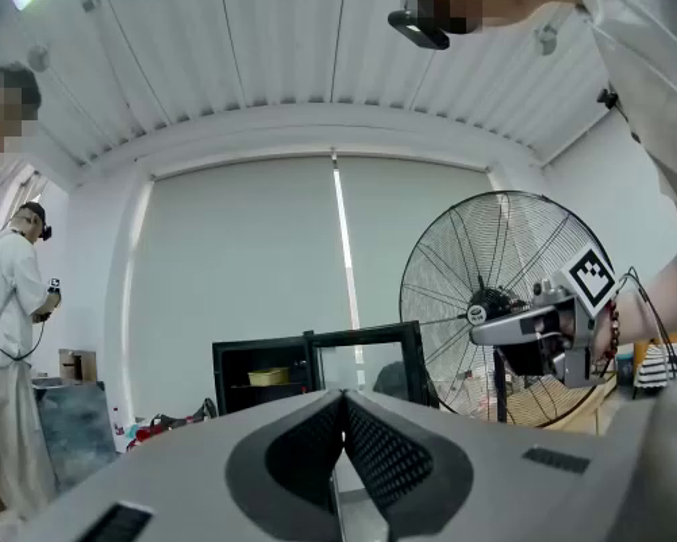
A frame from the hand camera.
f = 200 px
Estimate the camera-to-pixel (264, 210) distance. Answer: Around 1.47 m.
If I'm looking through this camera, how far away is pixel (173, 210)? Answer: Around 1.40 m.
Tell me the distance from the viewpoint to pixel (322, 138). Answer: Around 1.60 m.
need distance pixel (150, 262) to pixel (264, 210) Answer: Around 1.00 m.
